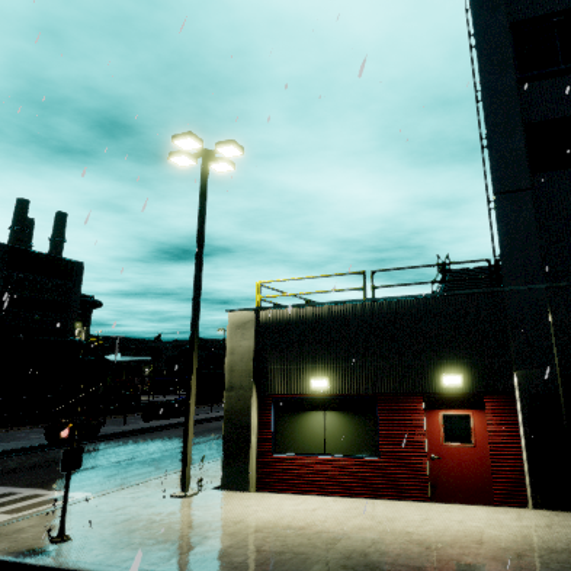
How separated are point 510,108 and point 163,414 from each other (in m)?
35.4

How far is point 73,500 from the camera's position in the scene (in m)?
13.6

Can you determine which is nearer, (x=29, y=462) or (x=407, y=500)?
(x=407, y=500)

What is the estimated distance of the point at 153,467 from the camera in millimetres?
19534

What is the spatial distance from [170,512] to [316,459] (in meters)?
3.62

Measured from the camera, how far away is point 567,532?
8.56m

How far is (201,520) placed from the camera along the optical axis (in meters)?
11.0

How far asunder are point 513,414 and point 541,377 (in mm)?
1126

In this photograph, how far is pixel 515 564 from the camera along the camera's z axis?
7.41 metres

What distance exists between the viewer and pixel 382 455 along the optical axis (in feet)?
39.3

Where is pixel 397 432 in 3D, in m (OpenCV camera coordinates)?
(2.91, 3.67, 11.88)

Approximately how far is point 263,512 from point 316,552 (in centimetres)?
295

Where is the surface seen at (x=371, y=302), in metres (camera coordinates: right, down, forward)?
(2.44, 0.44, 12.73)

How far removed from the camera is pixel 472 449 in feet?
36.4

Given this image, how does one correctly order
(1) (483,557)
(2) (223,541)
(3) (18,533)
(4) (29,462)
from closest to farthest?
1. (1) (483,557)
2. (2) (223,541)
3. (3) (18,533)
4. (4) (29,462)

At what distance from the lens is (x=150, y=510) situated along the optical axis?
1214cm

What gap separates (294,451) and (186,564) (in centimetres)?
504

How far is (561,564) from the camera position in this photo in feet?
23.8

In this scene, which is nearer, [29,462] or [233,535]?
[233,535]

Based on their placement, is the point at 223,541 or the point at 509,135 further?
the point at 509,135

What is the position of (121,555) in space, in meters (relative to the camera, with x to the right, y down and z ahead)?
(-2.78, 4.71, 9.25)

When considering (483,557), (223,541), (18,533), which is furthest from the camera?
(18,533)

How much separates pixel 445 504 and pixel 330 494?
9.75 feet
